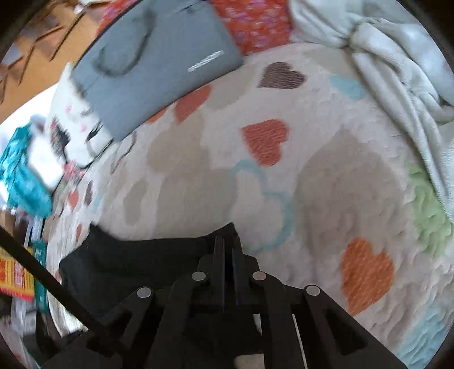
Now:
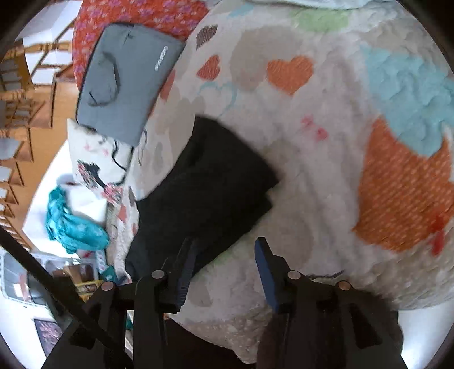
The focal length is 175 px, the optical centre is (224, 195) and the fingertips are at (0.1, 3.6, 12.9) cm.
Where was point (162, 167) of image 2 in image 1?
[136, 220]
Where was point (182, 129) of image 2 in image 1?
[182, 201]
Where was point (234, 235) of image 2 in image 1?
out of view
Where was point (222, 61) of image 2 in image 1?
[290, 145]
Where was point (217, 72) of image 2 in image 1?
[275, 158]
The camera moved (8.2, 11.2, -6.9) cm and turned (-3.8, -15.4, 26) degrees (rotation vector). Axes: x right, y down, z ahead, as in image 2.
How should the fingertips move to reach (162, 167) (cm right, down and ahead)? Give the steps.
Same point in image 1: (136, 220)
Lens distortion: too large to triangulate
Depth ≈ 32.6 cm
Right of the camera ≈ -12.3 cm
Down from the camera ≈ -5.7 cm
From the fingertips = (right, down, depth) − fingertips = (-12.3, -5.7, 32.6) − (0.1, 3.6, 12.9) = (-12.4, -9.3, 19.7) cm
If I closed now, would that point be between the fingertips? no
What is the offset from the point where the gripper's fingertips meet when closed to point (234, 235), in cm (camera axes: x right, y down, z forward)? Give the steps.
Same point in image 1: out of view, so can't triangulate
Depth ≈ 16.7 cm
Right of the camera = (x − centre x) × depth / focal length = (234 − 224) × 16.7 / 175 = 1.0 cm
Down from the camera = (y − centre y) × depth / focal length = (235 − 195) × 16.7 / 175 = 3.8 cm
From the fingertips = (right, down, depth) − fingertips = (1.0, 3.8, 16.7) − (0.1, 3.6, 12.9) = (0.9, 0.2, 3.8) cm
If I closed now, would that point be between the fingertips? no
